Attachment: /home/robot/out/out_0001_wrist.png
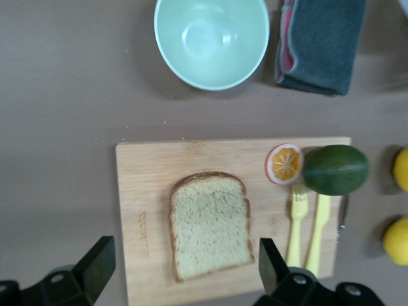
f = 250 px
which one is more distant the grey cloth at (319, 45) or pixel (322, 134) Pixel (322, 134)
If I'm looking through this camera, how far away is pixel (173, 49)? ~27.4 cm
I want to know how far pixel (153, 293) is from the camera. ~34.5 cm
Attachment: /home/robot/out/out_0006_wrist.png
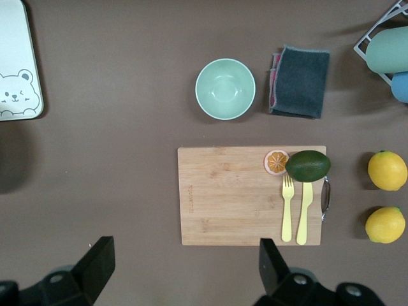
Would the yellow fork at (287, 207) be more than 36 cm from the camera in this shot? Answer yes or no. Yes
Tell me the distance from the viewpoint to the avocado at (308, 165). ~49.0 cm
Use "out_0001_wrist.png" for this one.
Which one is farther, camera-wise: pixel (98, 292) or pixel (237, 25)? Pixel (237, 25)
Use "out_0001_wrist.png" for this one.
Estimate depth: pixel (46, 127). ~28.4 cm
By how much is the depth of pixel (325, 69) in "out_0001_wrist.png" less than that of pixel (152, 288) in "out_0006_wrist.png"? 32.0 cm
